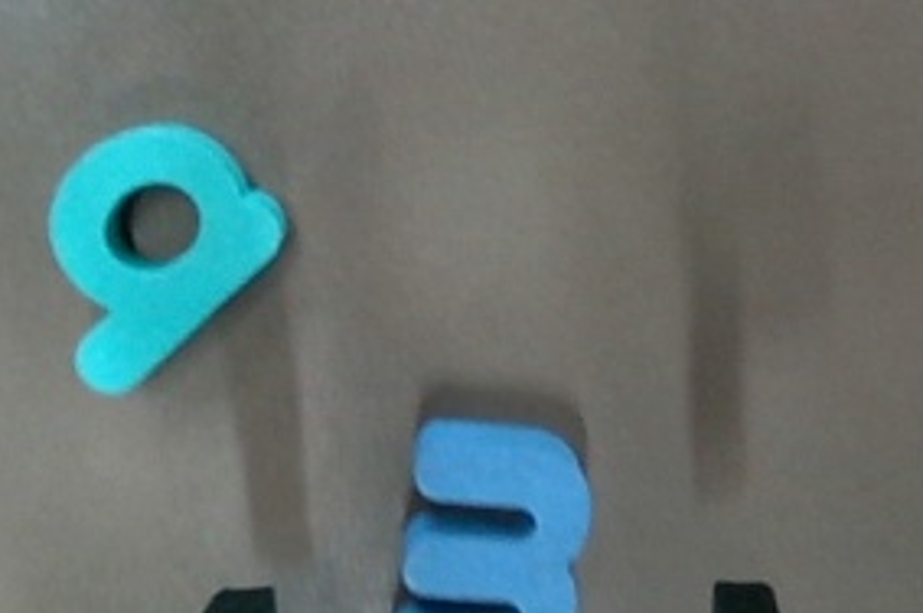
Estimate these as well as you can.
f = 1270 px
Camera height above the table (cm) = 16.4
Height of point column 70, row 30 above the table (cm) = 0.0
